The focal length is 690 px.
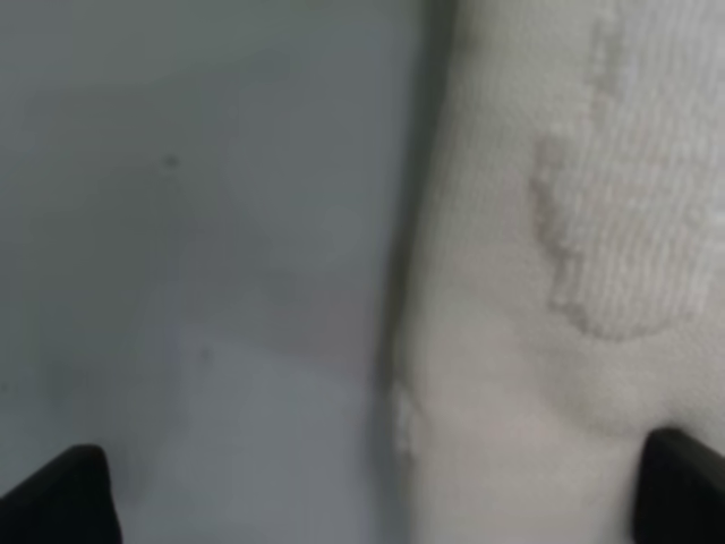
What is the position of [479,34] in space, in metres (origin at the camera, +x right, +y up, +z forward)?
(0.014, 0.030, 0.088)

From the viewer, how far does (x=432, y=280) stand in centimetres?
10.0

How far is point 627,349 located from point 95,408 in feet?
0.294

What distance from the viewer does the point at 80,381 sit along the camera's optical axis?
0.121 metres

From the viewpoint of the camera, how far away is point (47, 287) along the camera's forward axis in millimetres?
115

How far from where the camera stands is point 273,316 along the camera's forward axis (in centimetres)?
11.4

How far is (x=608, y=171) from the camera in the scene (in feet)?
0.296

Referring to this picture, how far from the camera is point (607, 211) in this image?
92mm

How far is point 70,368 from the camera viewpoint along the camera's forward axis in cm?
12.0

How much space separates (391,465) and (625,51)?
7.7cm

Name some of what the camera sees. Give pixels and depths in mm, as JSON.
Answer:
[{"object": "cream towel", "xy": [566, 227], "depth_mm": 93}]

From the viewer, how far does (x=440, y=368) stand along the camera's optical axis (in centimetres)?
10.4

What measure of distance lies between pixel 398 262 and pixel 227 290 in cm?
2.8

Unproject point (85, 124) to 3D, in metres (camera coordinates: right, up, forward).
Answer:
(-0.041, 0.022, 0.103)

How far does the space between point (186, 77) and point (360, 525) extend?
0.274 ft
